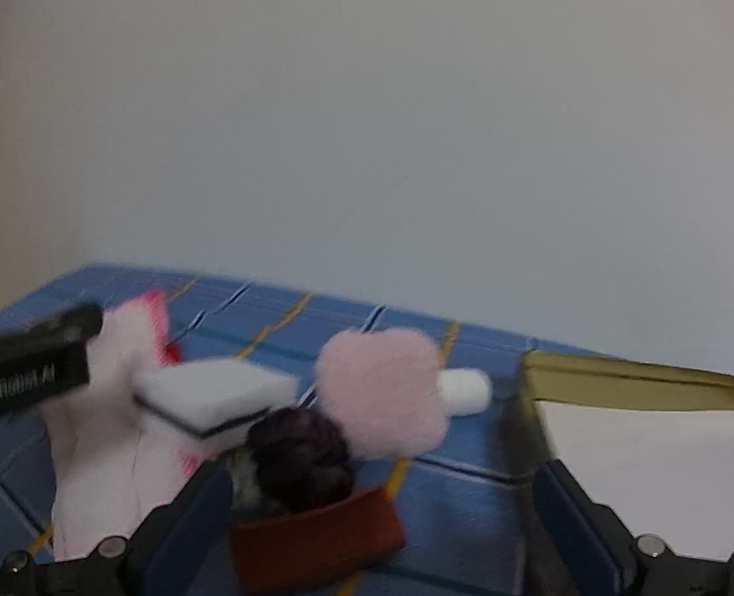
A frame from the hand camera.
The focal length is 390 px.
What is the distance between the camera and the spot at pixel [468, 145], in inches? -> Approximately 12.5 inches.
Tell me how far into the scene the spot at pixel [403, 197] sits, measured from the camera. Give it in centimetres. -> About 35.5 centimetres.
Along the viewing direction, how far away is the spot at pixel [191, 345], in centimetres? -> It's roughly 31.5 centimetres from the lens.
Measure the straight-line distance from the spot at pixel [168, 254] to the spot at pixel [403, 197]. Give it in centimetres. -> Approximately 31.2 centimetres.
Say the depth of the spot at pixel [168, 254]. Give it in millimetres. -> 465 millimetres.
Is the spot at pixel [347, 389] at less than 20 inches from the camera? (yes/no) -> yes
